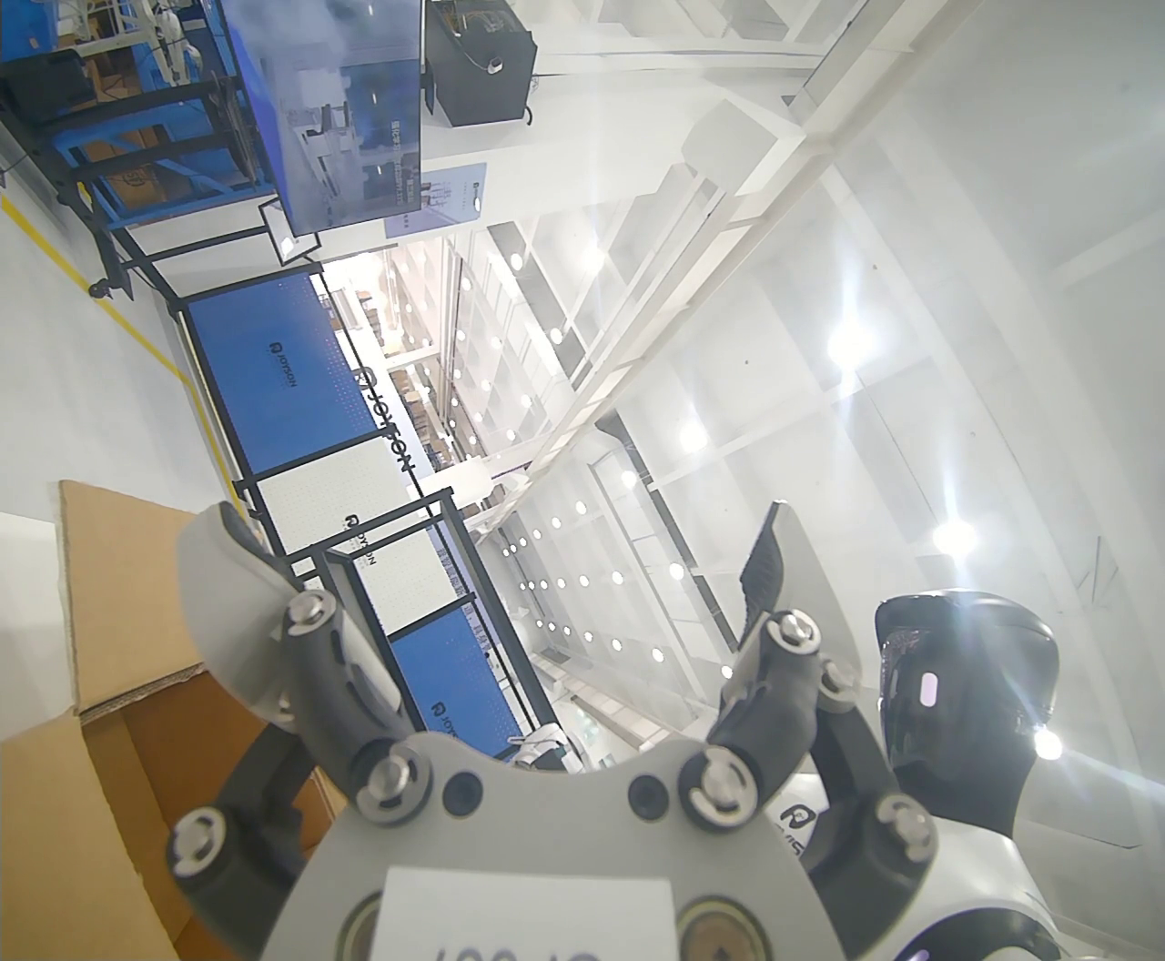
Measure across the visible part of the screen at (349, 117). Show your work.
Real span ≈ 81.4 cm
Endpoints: (256, 117), (419, 117)
Apparent span = 419 - 256 = 163 px
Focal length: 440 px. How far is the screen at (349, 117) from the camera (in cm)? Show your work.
Depth = focal length × real span / apparent span = 440 × 81.4 / 163 = 219.7 cm
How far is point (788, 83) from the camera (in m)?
3.680
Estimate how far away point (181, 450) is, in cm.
225.5
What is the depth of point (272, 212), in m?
2.408
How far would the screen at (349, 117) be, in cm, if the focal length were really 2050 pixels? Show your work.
Depth = focal length × real span / apparent span = 2050 × 81.4 / 163 = 1023.7 cm
